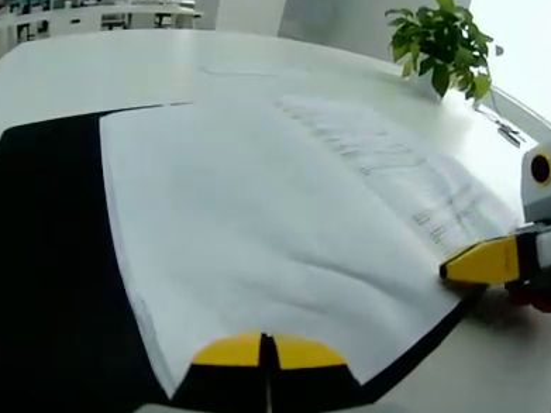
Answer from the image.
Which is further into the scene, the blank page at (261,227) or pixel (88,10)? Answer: pixel (88,10)
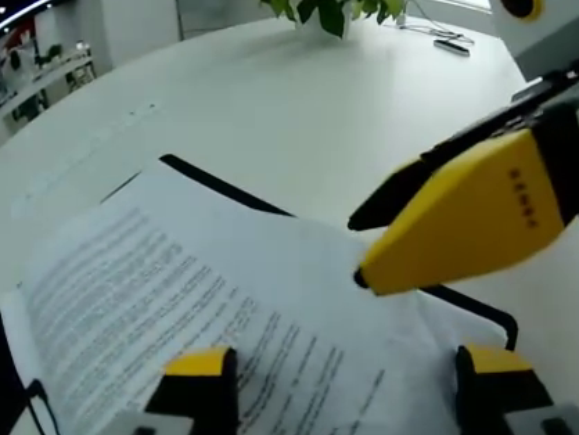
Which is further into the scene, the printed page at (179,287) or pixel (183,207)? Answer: pixel (183,207)
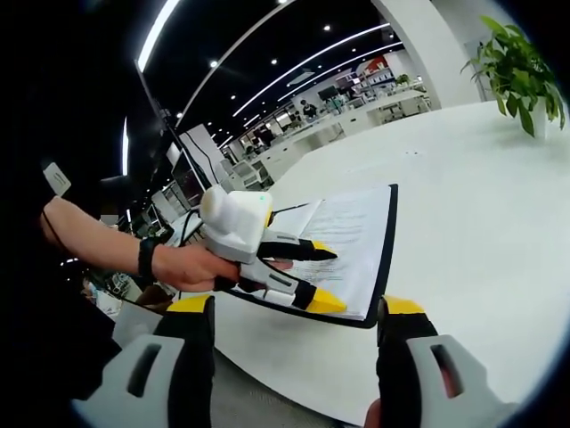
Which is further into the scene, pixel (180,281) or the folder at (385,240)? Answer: the folder at (385,240)
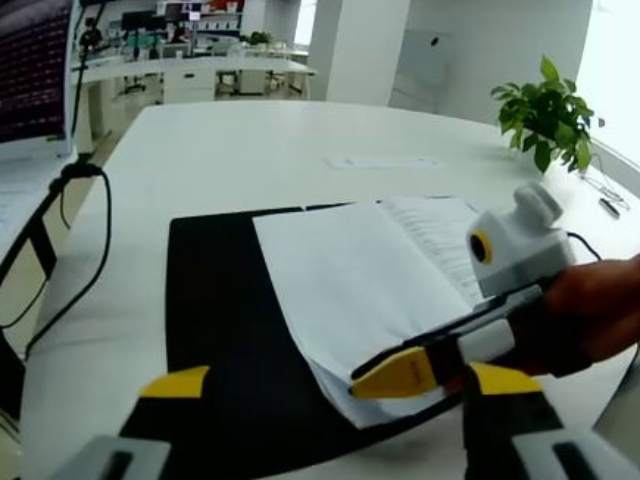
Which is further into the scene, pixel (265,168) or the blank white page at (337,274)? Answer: pixel (265,168)
